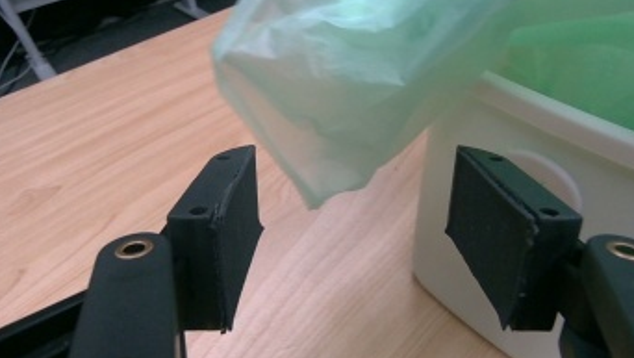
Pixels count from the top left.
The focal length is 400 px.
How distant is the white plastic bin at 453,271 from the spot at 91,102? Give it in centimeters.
37.9
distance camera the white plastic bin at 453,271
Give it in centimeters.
21.2
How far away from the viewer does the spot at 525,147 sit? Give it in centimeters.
13.2
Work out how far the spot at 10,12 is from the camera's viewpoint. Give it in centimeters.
158.3
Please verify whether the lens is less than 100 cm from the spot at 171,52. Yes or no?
Yes
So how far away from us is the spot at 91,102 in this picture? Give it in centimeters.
40.8
